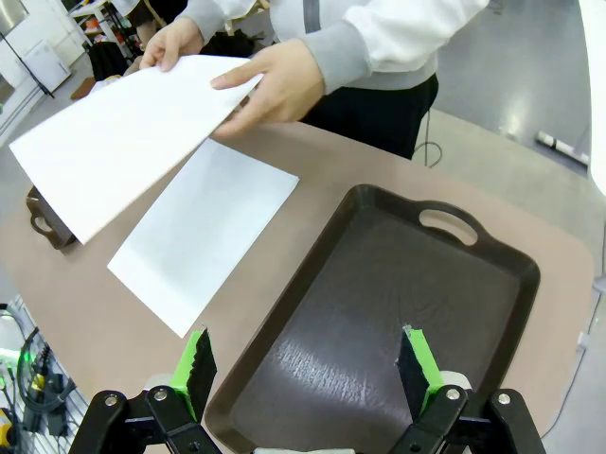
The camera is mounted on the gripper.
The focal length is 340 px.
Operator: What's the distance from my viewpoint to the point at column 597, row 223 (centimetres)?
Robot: 123.1 centimeters.
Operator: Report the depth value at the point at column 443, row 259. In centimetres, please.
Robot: 42.3 centimeters.
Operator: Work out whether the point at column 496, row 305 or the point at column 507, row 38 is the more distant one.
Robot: The point at column 507, row 38.
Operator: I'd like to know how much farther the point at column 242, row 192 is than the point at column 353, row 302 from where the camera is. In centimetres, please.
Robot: 11.5 centimeters.
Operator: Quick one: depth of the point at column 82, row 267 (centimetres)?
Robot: 53.9 centimeters.
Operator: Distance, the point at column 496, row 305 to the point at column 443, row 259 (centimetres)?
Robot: 9.5 centimeters.
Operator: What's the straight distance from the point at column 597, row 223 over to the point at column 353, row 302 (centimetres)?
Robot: 161.8 centimeters.
